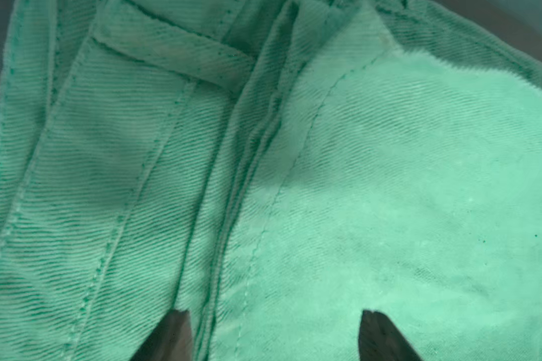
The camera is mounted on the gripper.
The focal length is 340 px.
Give me the in-plane correction for aiming the gripper at the pants at (425, 189). (in metres)
Answer: The move is 0.065 meters to the right and 0.004 meters up.
How deep is the pants at (425, 189) relative to the fingertips, in the gripper's pointing direction in metres?
Answer: 0.063 meters forward.
